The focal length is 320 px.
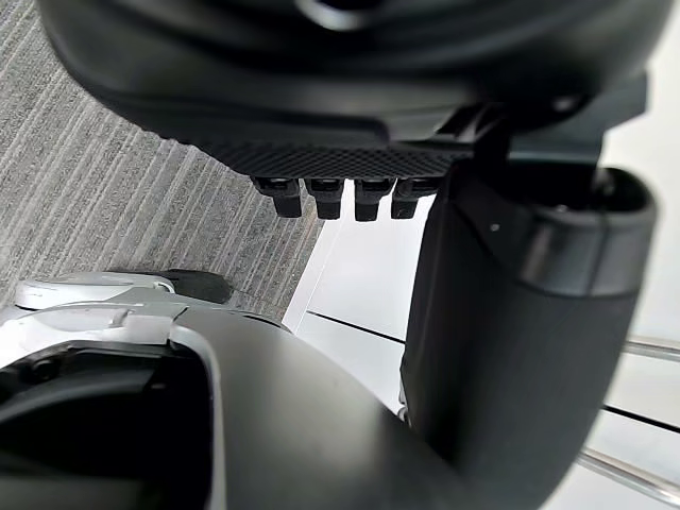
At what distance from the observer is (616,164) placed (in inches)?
9.06

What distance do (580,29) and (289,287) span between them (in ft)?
2.128

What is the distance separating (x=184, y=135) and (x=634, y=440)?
0.239 m

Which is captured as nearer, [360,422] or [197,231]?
[360,422]

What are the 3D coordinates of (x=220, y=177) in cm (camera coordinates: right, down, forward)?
(-24.8, -17.0, 58.0)

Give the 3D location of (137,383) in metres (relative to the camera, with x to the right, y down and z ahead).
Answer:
(-0.051, 0.026, 0.074)

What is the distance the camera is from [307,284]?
0.645 m

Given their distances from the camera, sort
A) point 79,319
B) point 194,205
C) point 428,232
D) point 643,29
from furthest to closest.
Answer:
point 194,205, point 79,319, point 428,232, point 643,29

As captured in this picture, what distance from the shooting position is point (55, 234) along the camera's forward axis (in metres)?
0.473

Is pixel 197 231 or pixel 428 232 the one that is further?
pixel 197 231

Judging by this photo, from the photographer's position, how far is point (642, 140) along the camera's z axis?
0.225 m

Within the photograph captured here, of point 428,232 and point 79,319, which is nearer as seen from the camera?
point 428,232

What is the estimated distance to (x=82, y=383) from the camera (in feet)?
0.230

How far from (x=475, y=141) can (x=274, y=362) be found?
0.060 m

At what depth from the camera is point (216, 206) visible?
0.578 meters

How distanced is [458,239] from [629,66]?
3.3cm

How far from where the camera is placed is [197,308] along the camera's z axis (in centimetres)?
10.0

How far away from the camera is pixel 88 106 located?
482mm

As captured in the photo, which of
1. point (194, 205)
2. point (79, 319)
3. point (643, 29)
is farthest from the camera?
point (194, 205)

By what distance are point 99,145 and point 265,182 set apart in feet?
1.796

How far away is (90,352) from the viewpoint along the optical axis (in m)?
0.083

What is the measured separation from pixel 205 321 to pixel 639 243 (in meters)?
0.094

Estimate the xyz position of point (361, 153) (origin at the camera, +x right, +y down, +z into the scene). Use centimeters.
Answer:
(0.2, -2.8, 7.6)
